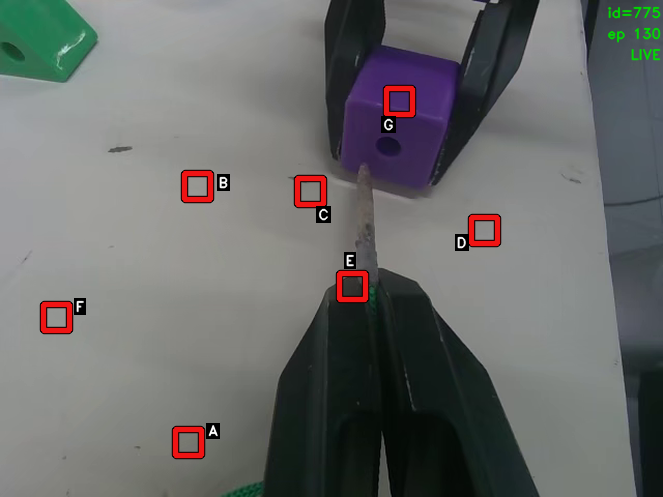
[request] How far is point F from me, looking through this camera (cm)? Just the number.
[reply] 10.9
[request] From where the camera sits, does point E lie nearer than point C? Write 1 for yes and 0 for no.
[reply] 1
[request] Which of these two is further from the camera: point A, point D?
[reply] point D
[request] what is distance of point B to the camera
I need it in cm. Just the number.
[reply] 13.3
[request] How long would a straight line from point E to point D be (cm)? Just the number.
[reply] 6.3
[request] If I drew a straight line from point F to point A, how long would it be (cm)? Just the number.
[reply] 5.1
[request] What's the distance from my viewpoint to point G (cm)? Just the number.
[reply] 11.4
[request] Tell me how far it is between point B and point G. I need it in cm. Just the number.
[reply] 6.9
